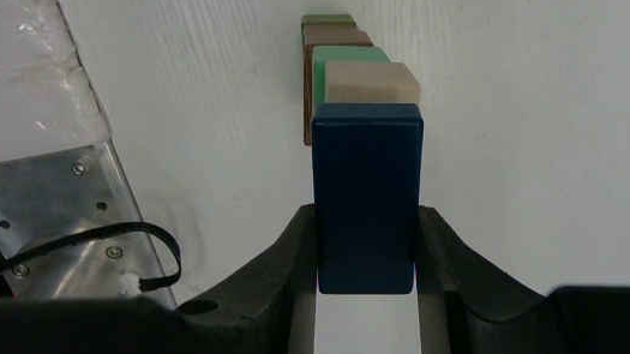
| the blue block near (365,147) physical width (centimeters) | 2.9 |
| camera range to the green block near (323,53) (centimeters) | 18.6 |
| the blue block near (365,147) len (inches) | 2.3 |
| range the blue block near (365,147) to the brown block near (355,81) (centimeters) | 3.5 |
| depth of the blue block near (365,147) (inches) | 5.0 |
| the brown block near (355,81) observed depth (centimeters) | 15.3 |
